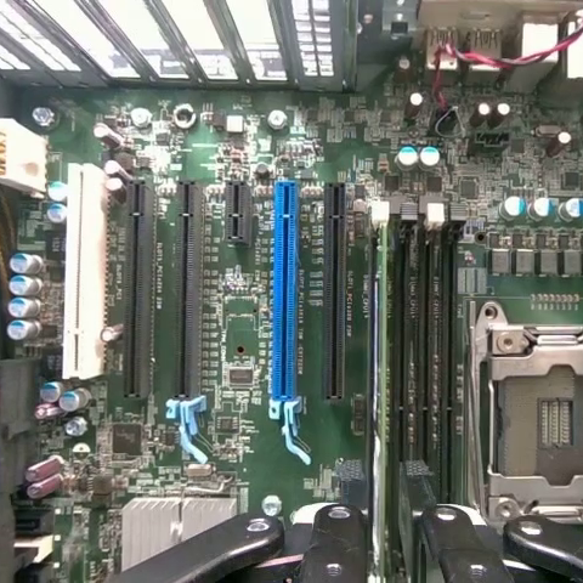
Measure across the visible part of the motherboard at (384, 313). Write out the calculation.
Actual size ~ 18.8 cm
Edges: (378, 84), (391, 524)
Size in pixels = sqrt((391 - 378)**2 + (524 - 84)**2) = 440 px
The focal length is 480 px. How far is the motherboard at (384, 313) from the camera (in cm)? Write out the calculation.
Distance from the camera = focal length * actual size / size in pixels = 480 * 18.8 / 440 = 20.5 cm
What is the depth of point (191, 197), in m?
0.195
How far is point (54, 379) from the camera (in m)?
0.198
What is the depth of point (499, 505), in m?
0.199
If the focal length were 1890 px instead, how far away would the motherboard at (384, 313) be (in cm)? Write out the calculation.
Distance from the camera = focal length * actual size / size in pixels = 1890 * 18.8 / 440 = 80.8 cm
